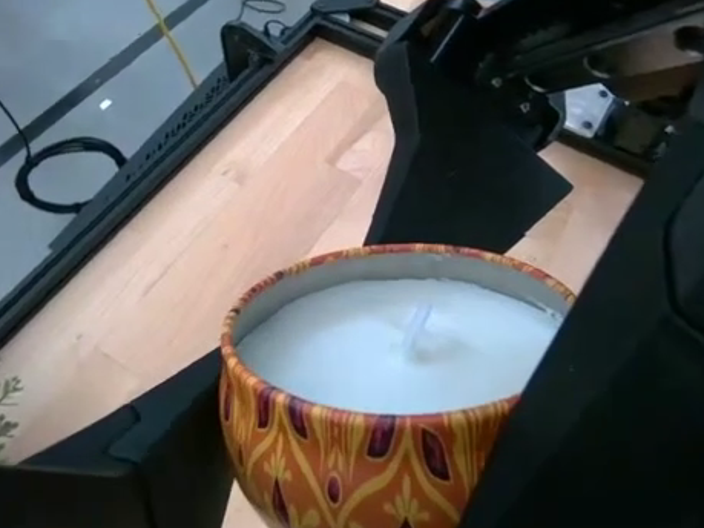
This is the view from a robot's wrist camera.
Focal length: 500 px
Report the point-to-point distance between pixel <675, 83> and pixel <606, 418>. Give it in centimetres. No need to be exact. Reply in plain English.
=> The real-world distance between pixel <675, 83> and pixel <606, 418> is approximately 8 cm.
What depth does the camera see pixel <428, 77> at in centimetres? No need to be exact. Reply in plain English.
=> Pixel <428, 77> appears at a camera distance of 12 cm.
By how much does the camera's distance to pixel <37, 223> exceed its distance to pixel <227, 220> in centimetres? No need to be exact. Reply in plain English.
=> The extra depth of pixel <37, 223> over pixel <227, 220> is 98 cm.
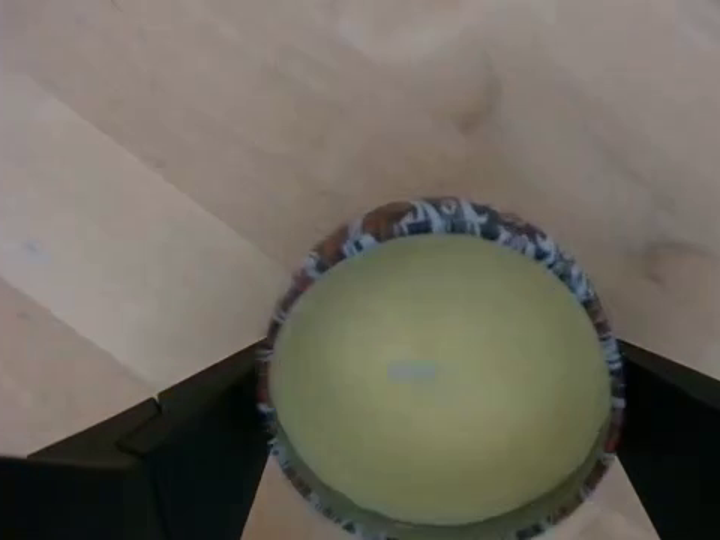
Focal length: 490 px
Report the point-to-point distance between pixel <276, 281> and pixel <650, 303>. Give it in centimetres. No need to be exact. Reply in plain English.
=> The real-world distance between pixel <276, 281> and pixel <650, 303> is approximately 9 cm.
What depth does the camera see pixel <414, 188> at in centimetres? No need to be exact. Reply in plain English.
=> Pixel <414, 188> appears at a camera distance of 11 cm.
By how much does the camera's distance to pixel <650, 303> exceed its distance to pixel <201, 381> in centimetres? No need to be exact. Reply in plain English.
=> The extra depth of pixel <650, 303> over pixel <201, 381> is 2 cm.
